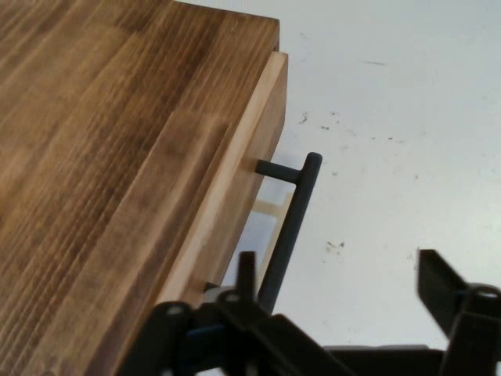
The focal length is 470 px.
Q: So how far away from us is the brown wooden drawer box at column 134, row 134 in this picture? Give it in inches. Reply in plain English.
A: 14.3 inches.
